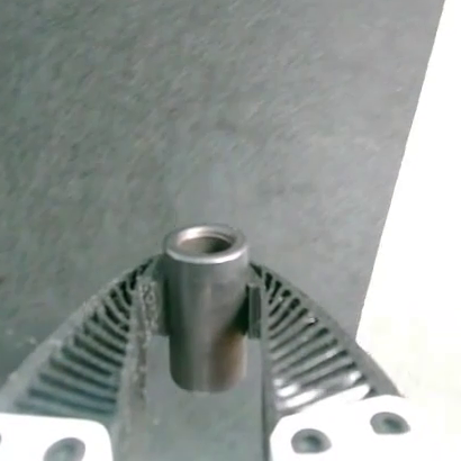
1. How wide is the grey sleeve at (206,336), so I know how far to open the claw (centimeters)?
2.0 cm
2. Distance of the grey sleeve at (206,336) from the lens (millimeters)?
Roughly 124 mm.
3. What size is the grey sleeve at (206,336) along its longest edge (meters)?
close to 0.042 m
